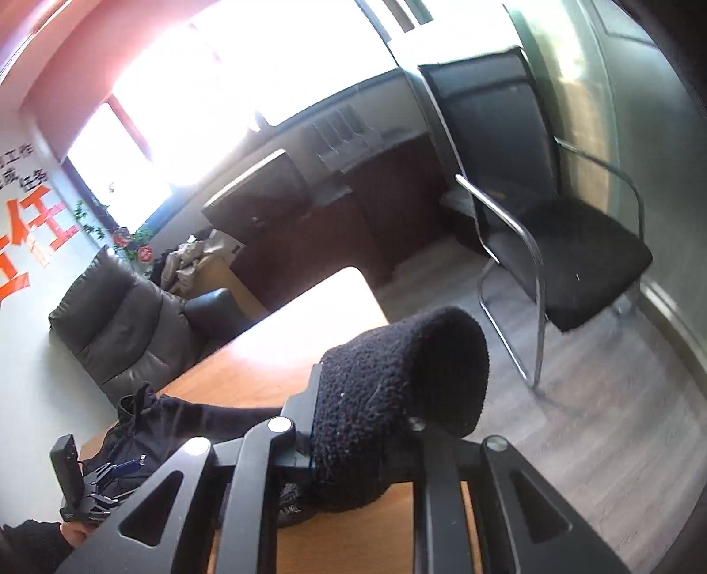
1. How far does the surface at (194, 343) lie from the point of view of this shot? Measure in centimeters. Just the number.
119.8
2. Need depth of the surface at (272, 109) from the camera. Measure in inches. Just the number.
53.7
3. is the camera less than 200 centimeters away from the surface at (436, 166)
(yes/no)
Yes
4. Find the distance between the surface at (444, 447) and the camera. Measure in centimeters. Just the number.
6.8
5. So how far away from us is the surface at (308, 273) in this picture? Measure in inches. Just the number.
56.2
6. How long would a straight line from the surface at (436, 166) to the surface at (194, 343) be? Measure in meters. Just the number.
1.630
